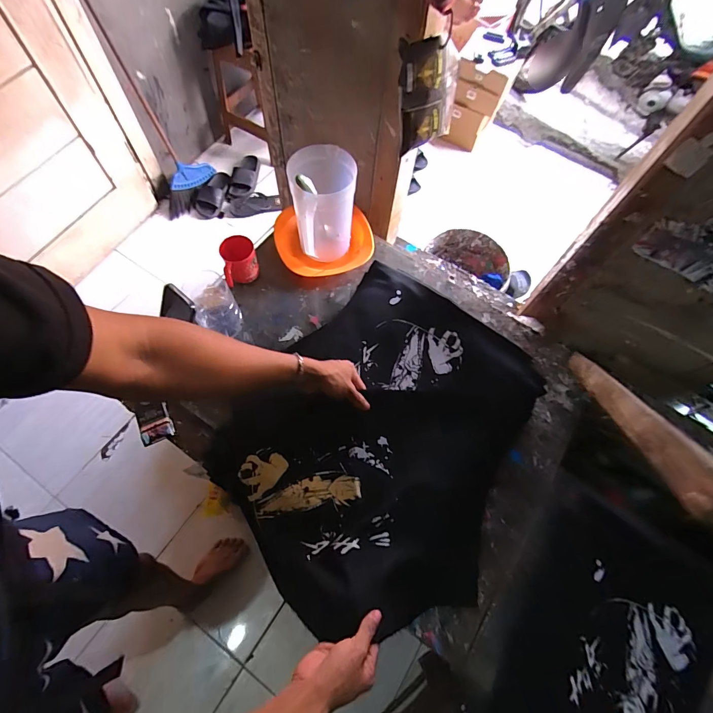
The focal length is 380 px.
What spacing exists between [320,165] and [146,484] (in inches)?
48.43

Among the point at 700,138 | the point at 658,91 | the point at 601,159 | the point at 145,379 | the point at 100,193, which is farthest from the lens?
the point at 601,159

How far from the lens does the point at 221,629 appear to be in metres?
1.14

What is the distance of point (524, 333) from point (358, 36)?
0.67 metres

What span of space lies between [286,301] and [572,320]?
659 mm

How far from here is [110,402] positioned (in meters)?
1.40

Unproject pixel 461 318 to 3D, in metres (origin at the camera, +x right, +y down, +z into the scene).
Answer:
(0.201, -0.073, 0.719)

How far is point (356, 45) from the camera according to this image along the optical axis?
0.68m

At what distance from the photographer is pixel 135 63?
156.5 centimetres

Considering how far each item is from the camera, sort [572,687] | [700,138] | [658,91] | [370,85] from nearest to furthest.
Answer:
[700,138] < [572,687] < [370,85] < [658,91]

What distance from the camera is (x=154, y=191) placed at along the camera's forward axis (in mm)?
1867

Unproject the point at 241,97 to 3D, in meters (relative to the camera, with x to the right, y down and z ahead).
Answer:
(-0.646, -1.449, 2.105)

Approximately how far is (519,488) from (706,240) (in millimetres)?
510

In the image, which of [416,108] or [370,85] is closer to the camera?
[416,108]

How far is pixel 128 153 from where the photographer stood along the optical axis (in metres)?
1.65

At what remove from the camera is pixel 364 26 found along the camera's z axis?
0.64 meters

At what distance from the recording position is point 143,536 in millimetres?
1226

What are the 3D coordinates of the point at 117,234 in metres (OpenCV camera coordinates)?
(-1.094, -0.559, 1.726)

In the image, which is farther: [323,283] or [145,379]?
[323,283]

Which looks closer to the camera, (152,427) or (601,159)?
(152,427)

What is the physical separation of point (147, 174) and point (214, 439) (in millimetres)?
1653

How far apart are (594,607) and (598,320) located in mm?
557

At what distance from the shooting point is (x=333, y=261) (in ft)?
2.88
